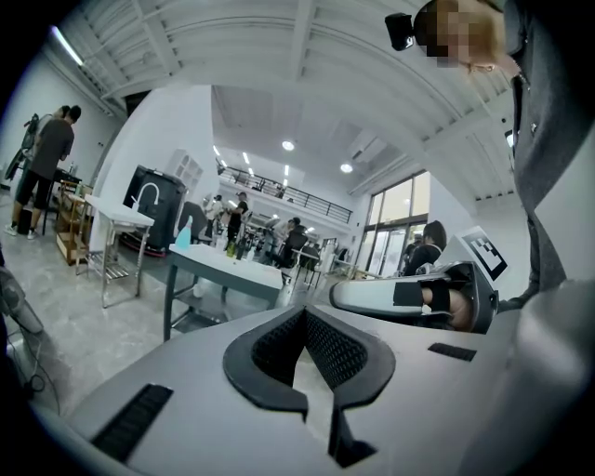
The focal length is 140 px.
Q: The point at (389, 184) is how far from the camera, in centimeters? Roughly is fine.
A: The camera is 521 cm from the point at (389, 184).
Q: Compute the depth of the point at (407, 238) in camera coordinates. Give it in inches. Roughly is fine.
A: The point at (407, 238) sits about 149 in away.
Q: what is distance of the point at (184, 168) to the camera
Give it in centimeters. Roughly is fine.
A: Its depth is about 237 cm.
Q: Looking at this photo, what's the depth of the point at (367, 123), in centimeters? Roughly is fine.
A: The depth is 126 cm.
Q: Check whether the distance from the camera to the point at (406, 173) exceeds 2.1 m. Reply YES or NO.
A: YES
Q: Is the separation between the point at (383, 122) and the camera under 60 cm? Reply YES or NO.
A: NO
